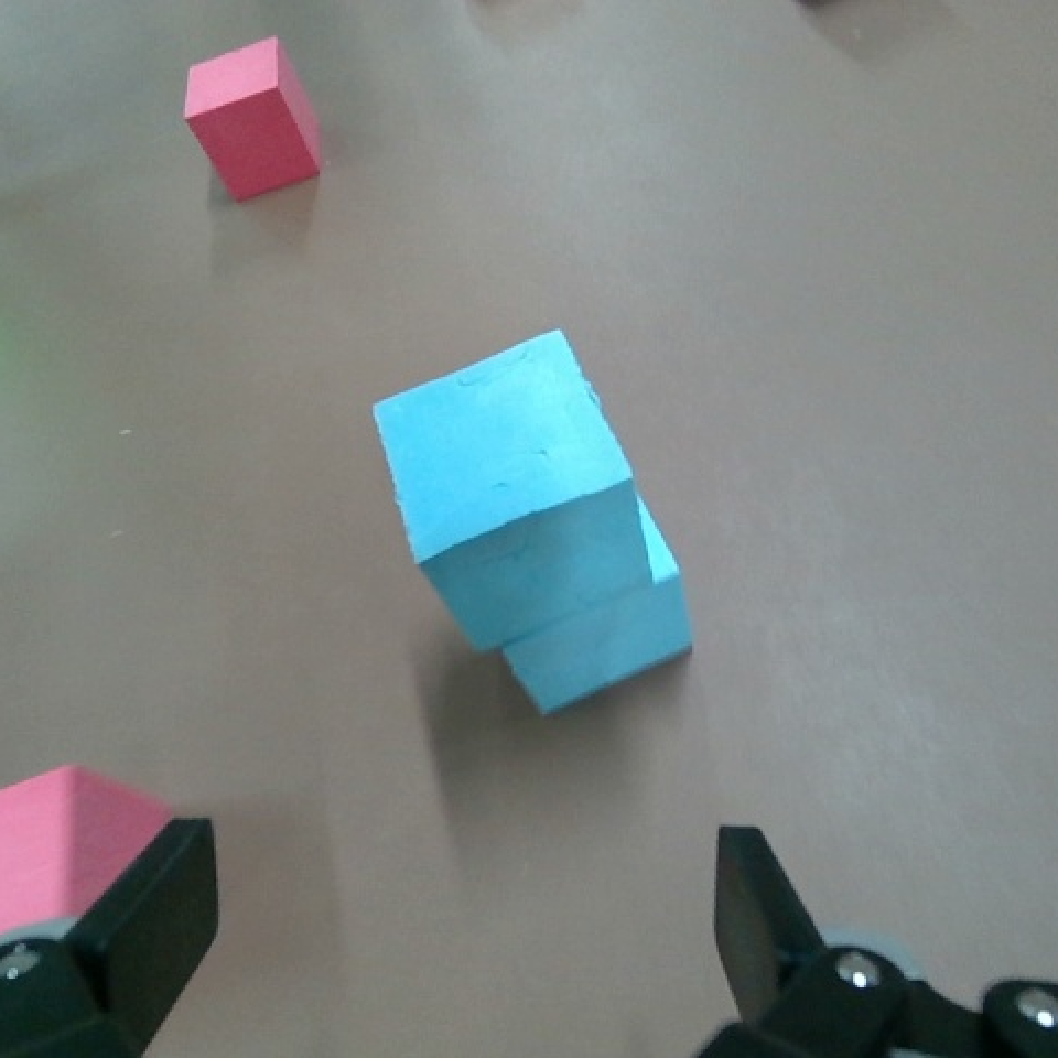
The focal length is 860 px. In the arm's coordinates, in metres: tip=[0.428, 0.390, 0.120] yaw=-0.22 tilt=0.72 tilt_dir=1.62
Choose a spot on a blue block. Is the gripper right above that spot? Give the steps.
Blue block: pixel (512, 474)
Spot straight below the gripper: (590, 936)
Gap right in the image: about 0.004 m
Gap up in the image: about 0.096 m
Image right, in the arm's axes = (cos(yaw), sin(yaw)) = (cos(-0.22), sin(-0.22)) = (0.976, -0.218)
Image up, in the arm's axes = (-sin(yaw), cos(yaw)) = (0.218, 0.976)
Move = gap right * image right + gap up * image up = 0.004 * (0.976, -0.218) + 0.096 * (0.218, 0.976) = (0.025, 0.093) m
Goal = tip + move = (0.428, 0.390) + (0.025, 0.093) = (0.453, 0.483) m
Distance to move = sqrt(0.025^2 + 0.093^2) = 0.096 m
Lined up (within 0.02 m)? 0.096 >= 0.02, so no
